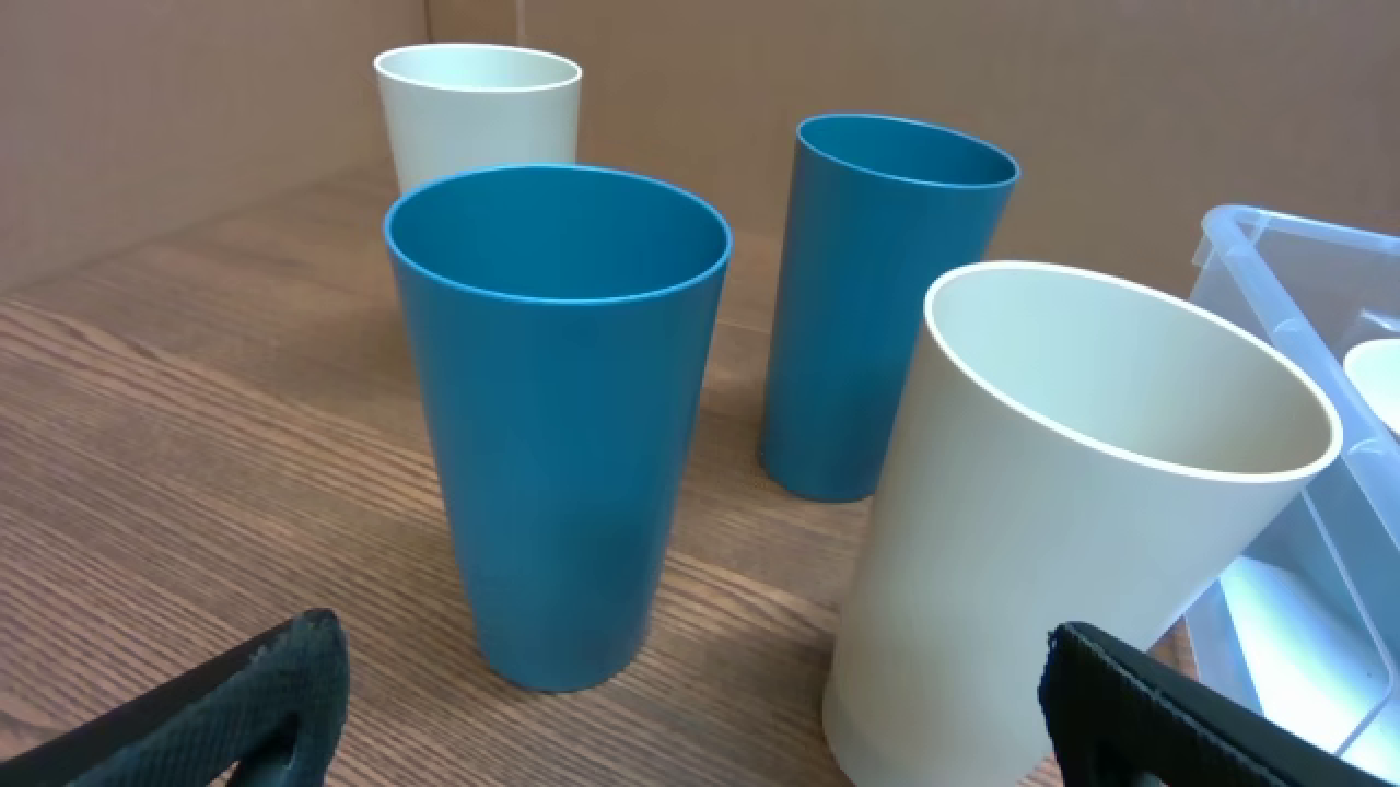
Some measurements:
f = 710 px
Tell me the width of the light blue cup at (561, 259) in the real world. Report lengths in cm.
7.4cm, roughly.
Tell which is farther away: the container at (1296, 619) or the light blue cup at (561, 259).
The container lies farther out.
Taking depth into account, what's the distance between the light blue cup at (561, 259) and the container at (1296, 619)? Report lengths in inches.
Best guess: 14.2in.
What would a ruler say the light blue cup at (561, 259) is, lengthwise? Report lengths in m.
0.167m.
